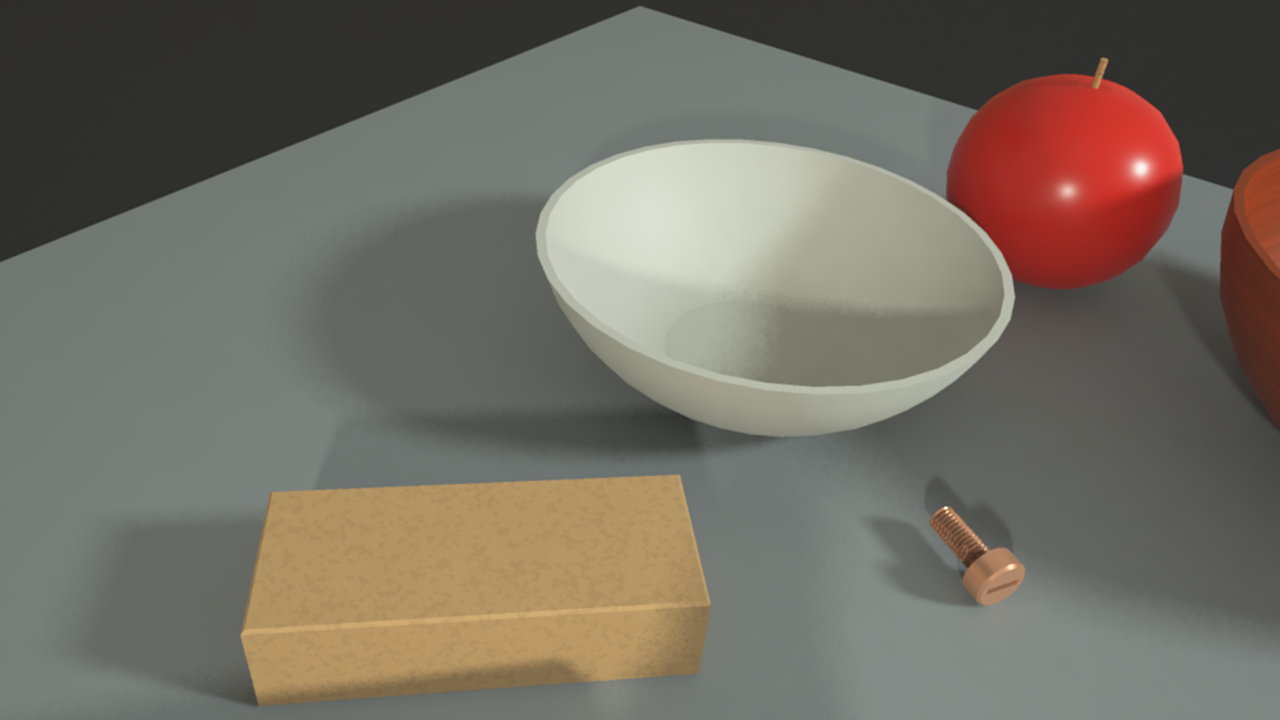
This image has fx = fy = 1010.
how far apart the bowl near (771, 283) and the surface at (886, 306)
1. 44mm
2. 25mm
3. 138mm
4. 78mm
1
What distance is there between the surface at (53, 609) and the box near (473, 588)?
1. 107mm
2. 1077mm
3. 231mm
4. 499mm
1
the bowl near (771, 283) vs the surface at (608, 581), which is further away
1. the surface at (608, 581)
2. the bowl near (771, 283)
2
Looking at this photo, would you say the bolt near (983, 564) is nearer to the camera than the box near (473, 588)?
1. No
2. Yes
1
How distant is the surface at (31, 579) from the bolt near (983, 564)?
1. 168mm
2. 240mm
2
I want the depth gap: how far behind the surface at (31, 579) is the surface at (387, 52)?
1. 2362mm
2. 1652mm
3. 1155mm
4. 3377mm
1
